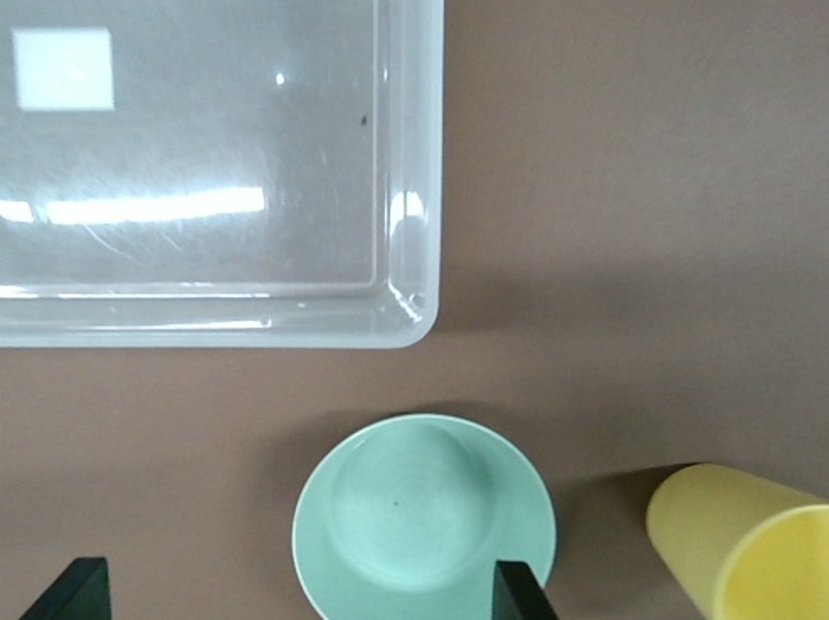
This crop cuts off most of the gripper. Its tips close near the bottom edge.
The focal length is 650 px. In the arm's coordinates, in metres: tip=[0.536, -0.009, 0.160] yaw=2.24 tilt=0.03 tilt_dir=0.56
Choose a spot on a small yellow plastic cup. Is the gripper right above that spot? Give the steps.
Small yellow plastic cup: at (776, 563)
Spot straight below the gripper: (322, 436)
Offset right in the image ≈ 0.217 m
Offset up in the image ≈ -0.059 m
Image right, in the arm's axes = (cos(yaw), sin(yaw)) = (cos(2.24), sin(2.24)) = (-0.620, 0.784)
Image up, in the arm's axes = (-sin(yaw), cos(yaw)) = (-0.784, -0.620)
Move = offset right × image right + offset up × image up = 0.217 × (-0.620, 0.784) + (-0.059) × (-0.784, -0.620) = (-0.088, 0.207) m
Goal = tip + move = (0.536, -0.009) + (-0.088, 0.207) = (0.448, 0.198) m
Length of the move = √((-0.088)² + 0.207²) = 0.225 m
Lined up (within 0.02 m)? 0.225 ≥ 0.02, so no
